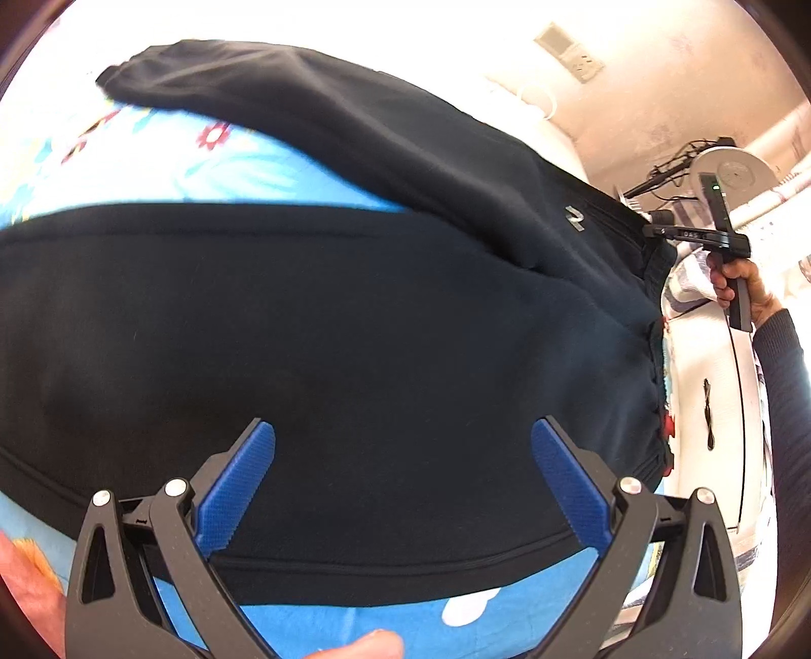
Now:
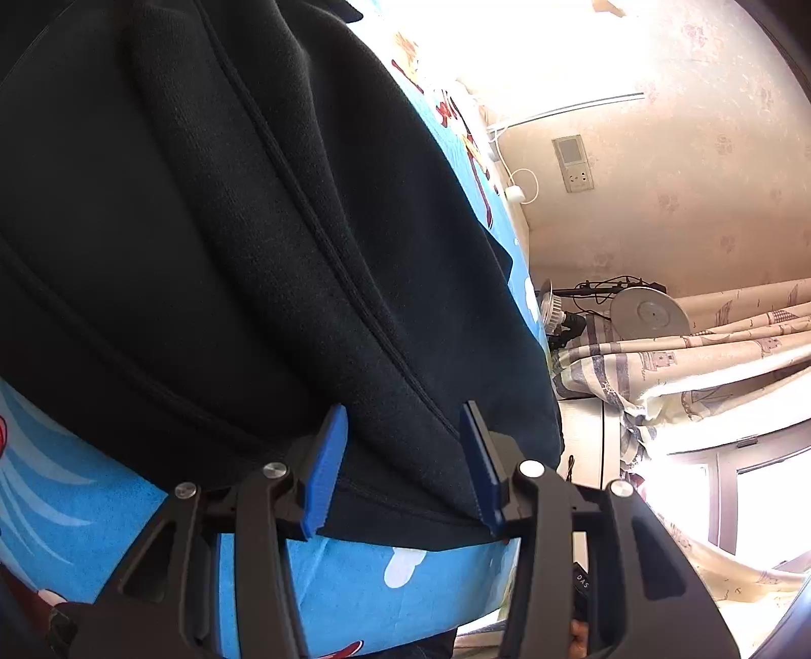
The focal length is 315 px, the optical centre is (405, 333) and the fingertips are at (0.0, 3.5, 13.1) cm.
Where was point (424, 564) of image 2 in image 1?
[500, 596]
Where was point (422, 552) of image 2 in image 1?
[494, 589]
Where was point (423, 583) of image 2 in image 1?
[505, 611]
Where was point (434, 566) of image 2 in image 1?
[517, 593]
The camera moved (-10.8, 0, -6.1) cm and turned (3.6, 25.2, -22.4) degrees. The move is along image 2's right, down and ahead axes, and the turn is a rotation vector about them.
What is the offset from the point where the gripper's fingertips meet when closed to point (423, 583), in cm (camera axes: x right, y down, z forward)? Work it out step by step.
In image 1: (505, 611)
Lens distortion: too large to triangulate
Estimated depth ≈ 19.2 cm
Right of the camera ≈ 1.4 cm
Down from the camera ≈ 20.1 cm
Offset = (right, down, depth) − fingertips = (1.4, 20.1, 19.2) − (0.0, 3.5, 13.1) = (1.4, 16.6, 6.1) cm
Between the fingers? no
